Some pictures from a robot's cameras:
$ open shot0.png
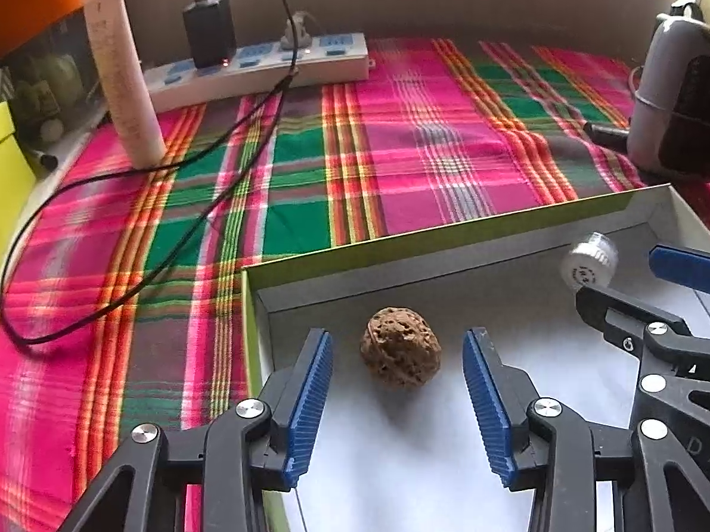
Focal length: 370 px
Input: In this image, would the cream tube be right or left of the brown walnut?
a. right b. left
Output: b.
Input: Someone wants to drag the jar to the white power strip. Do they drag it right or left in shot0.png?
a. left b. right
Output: a.
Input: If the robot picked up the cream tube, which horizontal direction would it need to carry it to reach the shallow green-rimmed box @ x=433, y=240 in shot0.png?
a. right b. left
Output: a.
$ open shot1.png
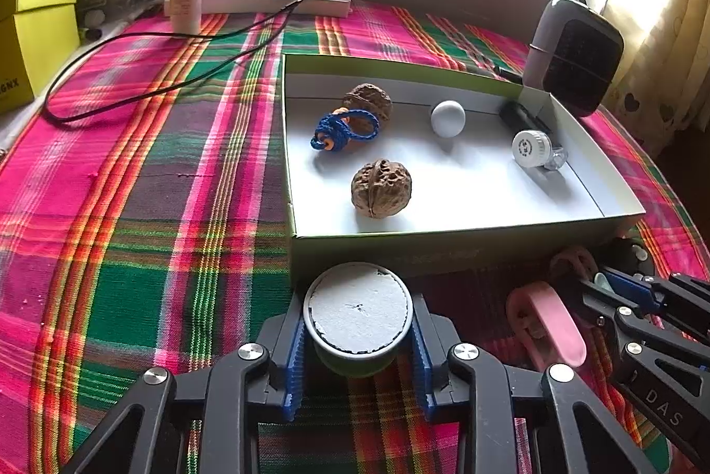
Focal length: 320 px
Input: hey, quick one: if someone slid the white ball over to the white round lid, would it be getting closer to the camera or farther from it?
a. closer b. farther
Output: a.
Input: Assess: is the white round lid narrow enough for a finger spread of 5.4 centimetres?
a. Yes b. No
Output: a.
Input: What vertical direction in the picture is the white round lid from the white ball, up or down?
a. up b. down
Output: b.
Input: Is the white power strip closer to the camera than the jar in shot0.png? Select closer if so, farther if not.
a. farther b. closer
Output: a.
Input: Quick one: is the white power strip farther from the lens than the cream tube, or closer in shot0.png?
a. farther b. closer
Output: a.
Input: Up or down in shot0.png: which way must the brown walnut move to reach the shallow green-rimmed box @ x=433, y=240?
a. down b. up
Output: b.
